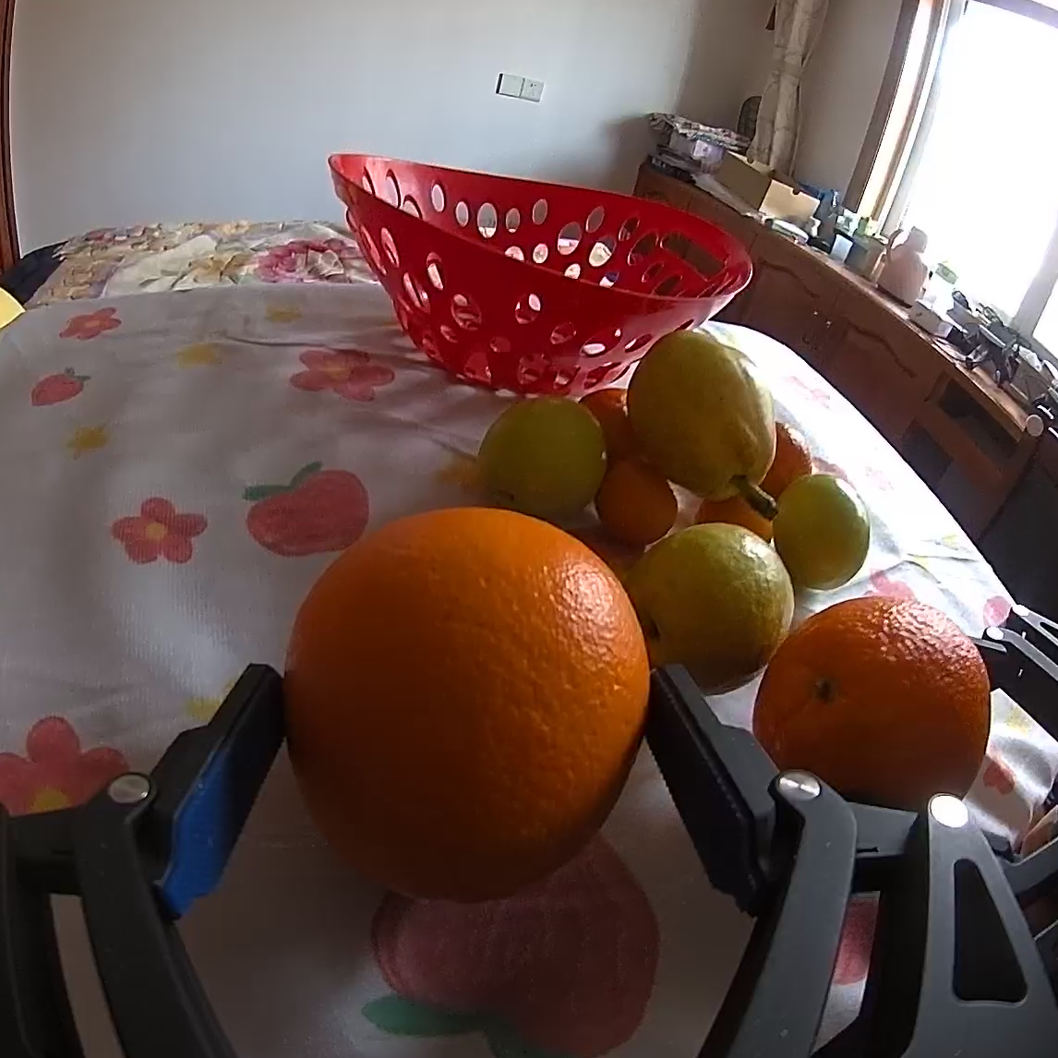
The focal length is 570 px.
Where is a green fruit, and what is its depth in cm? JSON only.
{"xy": [543, 456], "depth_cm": 20.3}
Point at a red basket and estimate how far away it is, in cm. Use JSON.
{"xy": [527, 285], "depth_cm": 21.0}
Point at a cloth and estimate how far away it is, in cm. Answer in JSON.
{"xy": [106, 527], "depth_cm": 18.3}
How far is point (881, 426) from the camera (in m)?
1.136
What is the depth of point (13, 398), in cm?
22.5
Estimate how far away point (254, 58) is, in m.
1.312
